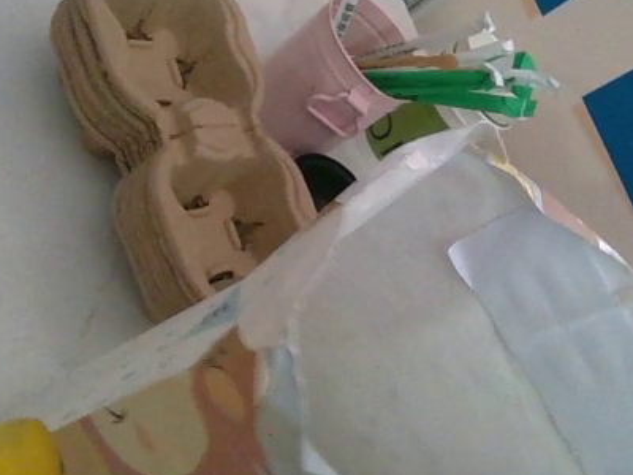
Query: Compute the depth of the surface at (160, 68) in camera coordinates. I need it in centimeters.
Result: 38.5 cm
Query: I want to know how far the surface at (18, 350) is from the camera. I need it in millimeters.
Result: 316 mm
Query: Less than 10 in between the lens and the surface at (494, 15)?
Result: no
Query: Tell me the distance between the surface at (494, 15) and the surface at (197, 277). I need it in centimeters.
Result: 61.6 cm
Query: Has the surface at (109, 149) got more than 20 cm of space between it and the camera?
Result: yes
